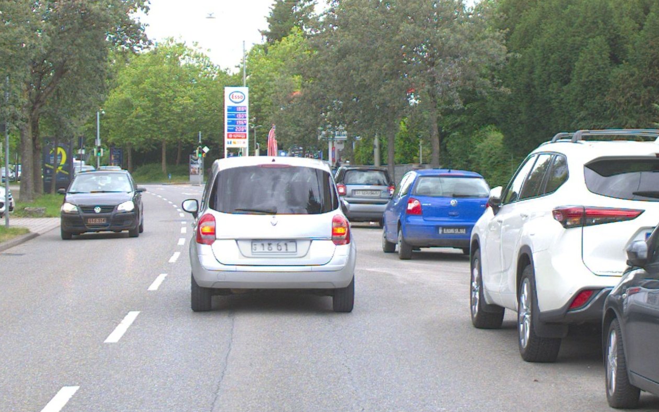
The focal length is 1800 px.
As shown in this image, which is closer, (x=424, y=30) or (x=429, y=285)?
(x=429, y=285)

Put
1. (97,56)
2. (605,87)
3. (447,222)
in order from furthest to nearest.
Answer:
1. (97,56)
2. (605,87)
3. (447,222)

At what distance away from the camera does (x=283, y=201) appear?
56.1 ft

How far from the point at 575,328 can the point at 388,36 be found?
32802 millimetres

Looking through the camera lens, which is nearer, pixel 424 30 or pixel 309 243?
pixel 309 243

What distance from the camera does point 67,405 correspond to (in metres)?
11.6

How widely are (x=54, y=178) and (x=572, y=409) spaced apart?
189 feet

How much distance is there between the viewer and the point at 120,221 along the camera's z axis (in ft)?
125

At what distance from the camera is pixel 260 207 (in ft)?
55.8

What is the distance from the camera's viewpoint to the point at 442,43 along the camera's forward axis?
44.5 metres

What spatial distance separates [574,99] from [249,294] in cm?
2902

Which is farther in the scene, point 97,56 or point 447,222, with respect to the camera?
point 97,56

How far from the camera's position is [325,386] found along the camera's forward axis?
12.4 meters

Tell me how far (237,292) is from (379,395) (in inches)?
203

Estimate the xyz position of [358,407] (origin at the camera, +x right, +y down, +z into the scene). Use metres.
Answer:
(0.19, 1.27, 11.39)

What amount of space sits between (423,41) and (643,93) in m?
5.47

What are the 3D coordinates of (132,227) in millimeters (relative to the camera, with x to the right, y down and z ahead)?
(-4196, 459, 38217)

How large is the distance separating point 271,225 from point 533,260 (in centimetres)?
358

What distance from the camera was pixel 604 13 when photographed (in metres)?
44.5

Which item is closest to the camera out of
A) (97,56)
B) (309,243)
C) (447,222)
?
(309,243)

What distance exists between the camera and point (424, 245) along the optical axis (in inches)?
1130

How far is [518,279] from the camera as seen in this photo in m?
15.2

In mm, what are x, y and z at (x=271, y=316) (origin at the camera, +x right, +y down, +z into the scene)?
(-578, 1095, 18028)
